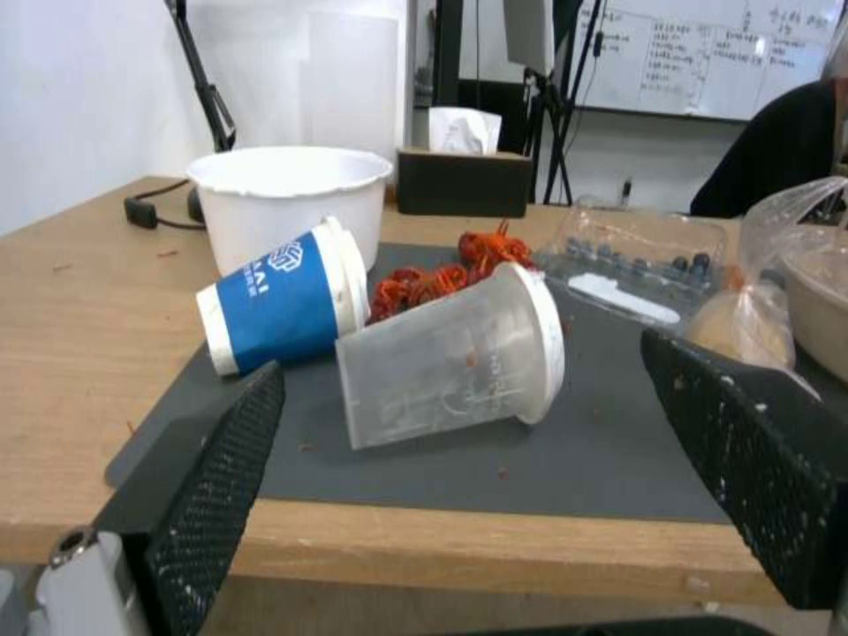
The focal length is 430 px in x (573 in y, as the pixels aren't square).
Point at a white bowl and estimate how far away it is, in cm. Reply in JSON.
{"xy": [263, 195], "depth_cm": 40.5}
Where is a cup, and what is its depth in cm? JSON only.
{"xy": [475, 356], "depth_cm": 27.8}
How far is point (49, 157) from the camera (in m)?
0.813
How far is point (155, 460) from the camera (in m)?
0.081
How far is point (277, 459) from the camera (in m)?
0.287
